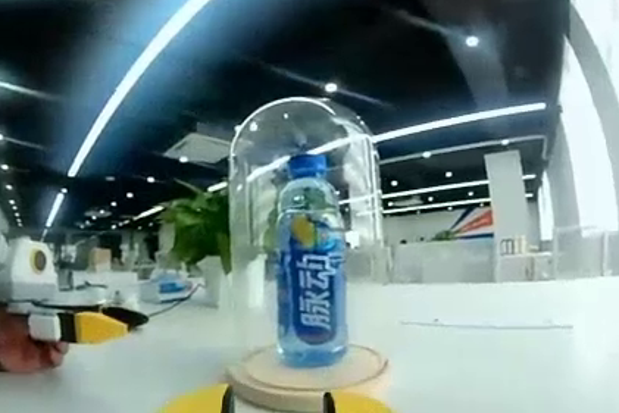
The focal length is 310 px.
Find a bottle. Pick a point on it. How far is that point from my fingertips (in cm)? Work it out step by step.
Where the fingertips would meet: at (305, 366), depth ≈ 12.8 cm
Bottle: at (312, 238), depth ≈ 27.8 cm
Ahead = object depth - fingertip depth = 27.8 - 12.8 = 15.0 cm
Right of the fingertips ≈ 1.8 cm
Down from the fingertips ≈ -5.6 cm
Straight-line distance = √(ahead² + right² + down²) = √(15.0² + 1.8² + (-5.6)²) = 16.1 cm
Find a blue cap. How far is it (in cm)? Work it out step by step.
Location: (305, 165)
Edge pixels: (288, 166), (325, 166)
Size in pixels = 325 - 288 = 37 px
Actual size ≈ 3.6 cm
Depth = focal length × actual size / size in pixels = 310 × 3.6 / 37 = 30.2 cm
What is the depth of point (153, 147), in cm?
422.6
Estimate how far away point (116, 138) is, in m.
3.863
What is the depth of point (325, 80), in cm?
303.9
